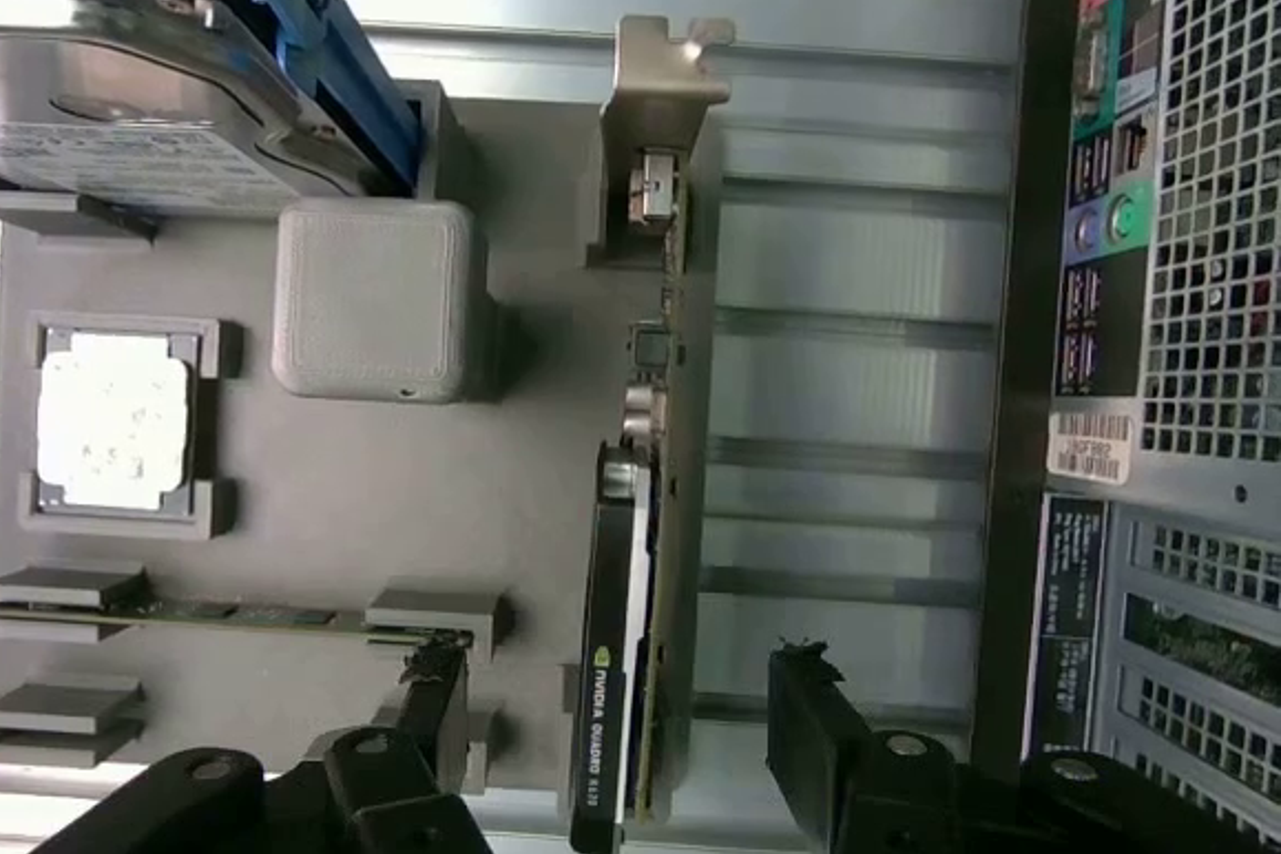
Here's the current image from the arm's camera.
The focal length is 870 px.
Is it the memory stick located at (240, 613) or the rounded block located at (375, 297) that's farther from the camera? memory stick
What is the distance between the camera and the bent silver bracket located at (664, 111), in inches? 6.0
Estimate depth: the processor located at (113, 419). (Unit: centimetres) 24.9
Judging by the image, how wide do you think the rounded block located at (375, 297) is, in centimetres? 2.8
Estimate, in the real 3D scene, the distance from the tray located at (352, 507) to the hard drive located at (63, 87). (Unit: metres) 0.148
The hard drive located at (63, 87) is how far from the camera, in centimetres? 14.3
